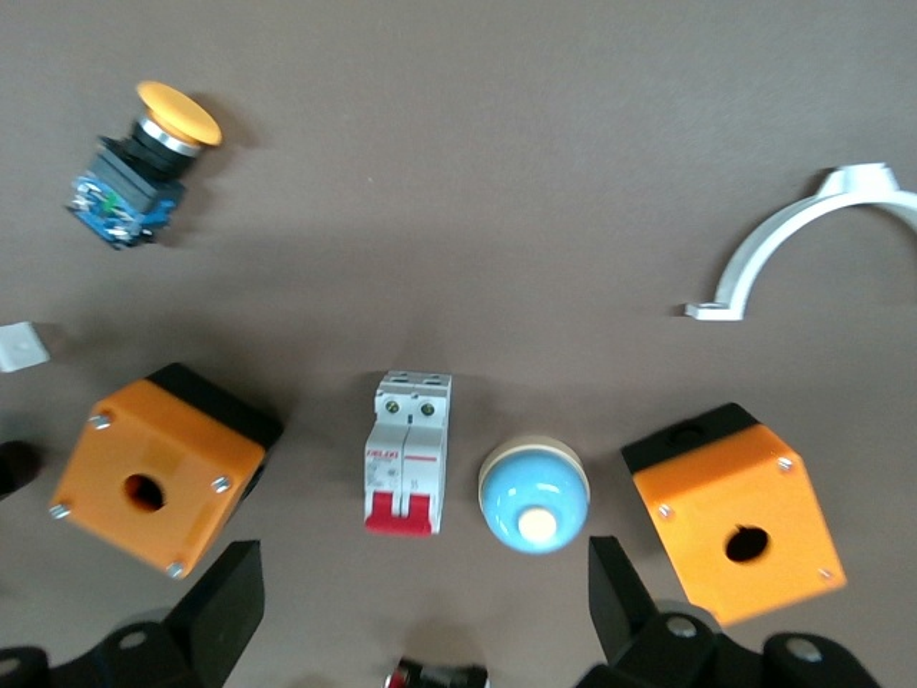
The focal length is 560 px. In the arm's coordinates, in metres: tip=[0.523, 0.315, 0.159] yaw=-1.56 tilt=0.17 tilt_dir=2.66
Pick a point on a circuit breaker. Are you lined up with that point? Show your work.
Circuit breaker: pixel (407, 453)
Going straight down, the gripper lands at: (461, 379)
Error right in the image ≈ -0.020 m
Error up in the image ≈ -0.015 m
Image right, in the arm's axes = (cos(yaw), sin(yaw)) = (cos(-1.56), sin(-1.56)) = (0.011, -1.000)
Image up, in the arm's axes = (-sin(yaw), cos(yaw)) = (1.000, 0.011)
Move = error right · image right + error up · image up = -0.020 · (0.011, -1.000) + (-0.015) · (1.000, 0.011) = (-0.015, 0.020) m
Target = tip + move = (0.523, 0.315) + (-0.015, 0.020) = (0.508, 0.335) m
Distance to move = √((-0.015)² + 0.020²) = 0.025 m
Lined up (within 0.02 m)? 0.025 ≥ 0.02, so no
